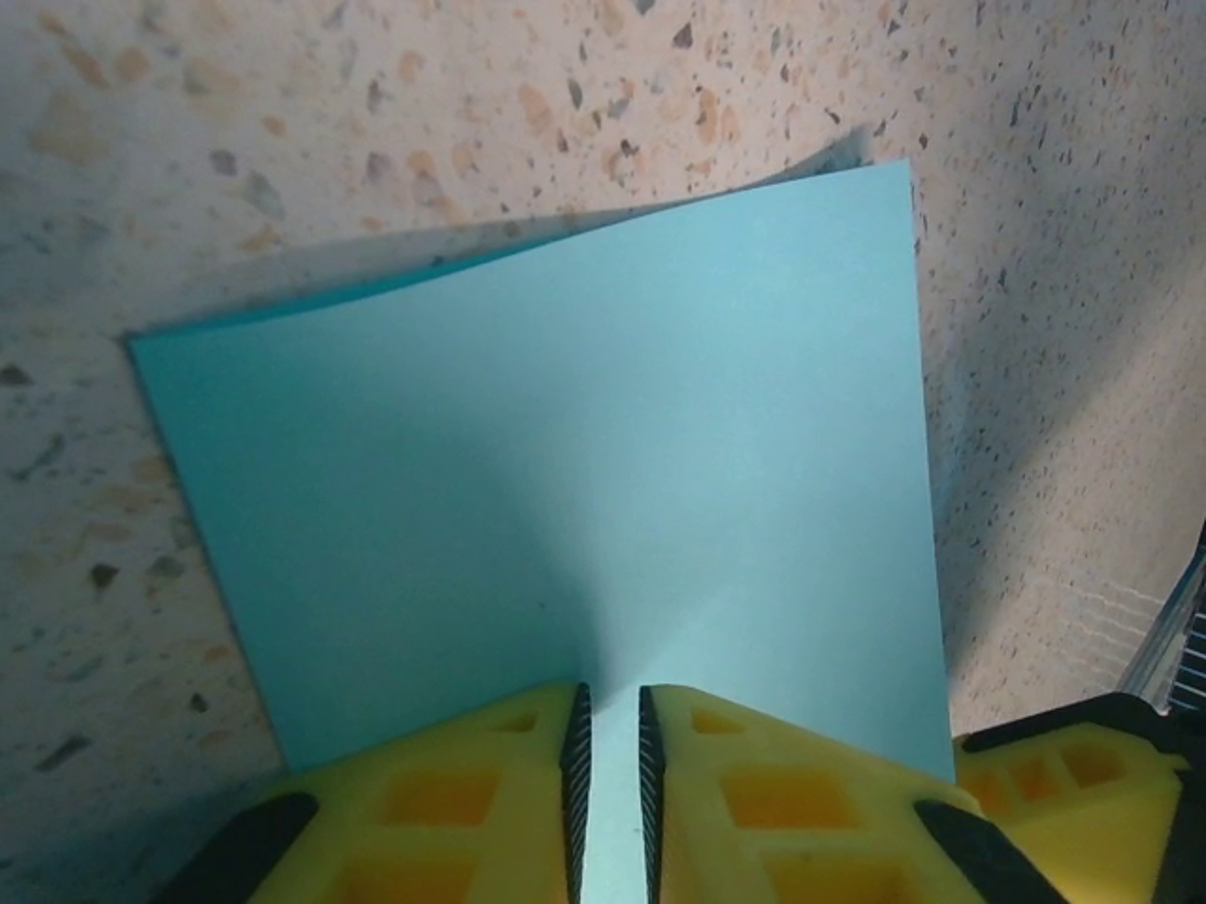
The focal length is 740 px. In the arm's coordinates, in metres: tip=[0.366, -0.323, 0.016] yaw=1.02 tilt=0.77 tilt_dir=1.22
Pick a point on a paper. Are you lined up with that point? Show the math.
Paper: pixel (617, 456)
Going straight down, the gripper lands at: (599, 711)
Offset right in the image: about 0.004 m
Offset up in the image: about 0.034 m
Image right, in the arm's axes = (cos(yaw), sin(yaw)) = (cos(1.02), sin(1.02)) = (0.523, 0.852)
Image up, in the arm's axes = (-sin(yaw), cos(yaw)) = (-0.852, 0.523)
Move = offset right * image right + offset up * image up = 0.004 * (0.523, 0.852) + 0.034 * (-0.852, 0.523) = (-0.027, 0.021) m
Goal = tip + move = (0.366, -0.323) + (-0.027, 0.021) = (0.339, -0.302) m
Length of the move = sqrt((-0.027)^2 + 0.021^2) = 0.034 m
Lined up (within 0.02 m)? 0.034 >= 0.02, so no
